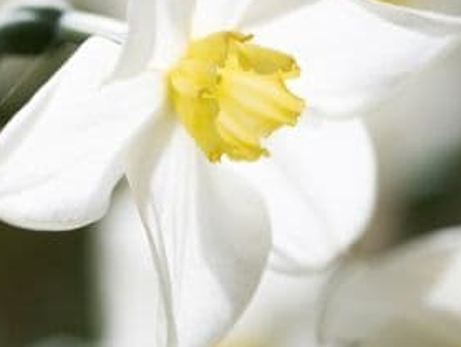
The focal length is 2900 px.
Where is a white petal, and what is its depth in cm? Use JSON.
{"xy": [198, 239], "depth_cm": 36.3}
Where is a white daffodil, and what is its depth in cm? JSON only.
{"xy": [224, 87], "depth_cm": 37.4}
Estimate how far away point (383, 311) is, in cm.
38.5
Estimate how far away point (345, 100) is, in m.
0.369
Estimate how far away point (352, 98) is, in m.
0.368
